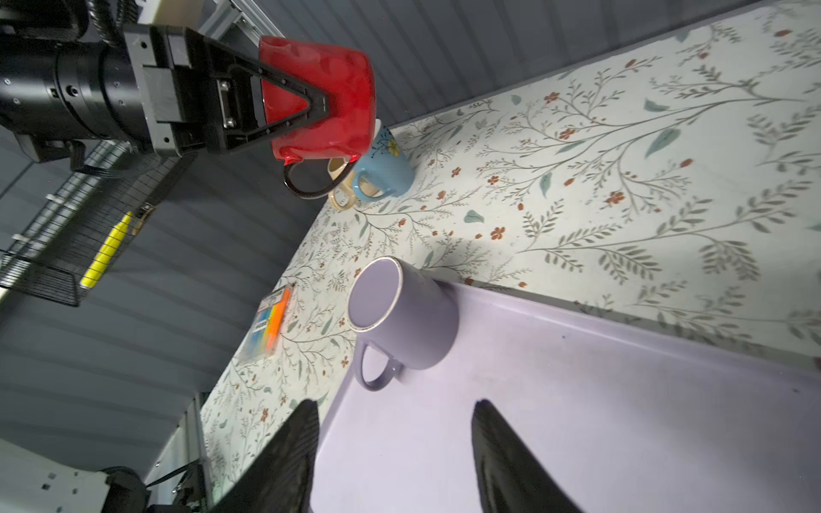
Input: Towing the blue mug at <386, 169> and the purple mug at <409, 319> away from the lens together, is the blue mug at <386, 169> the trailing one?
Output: no
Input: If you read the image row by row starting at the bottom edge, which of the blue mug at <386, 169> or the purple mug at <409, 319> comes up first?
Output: the purple mug
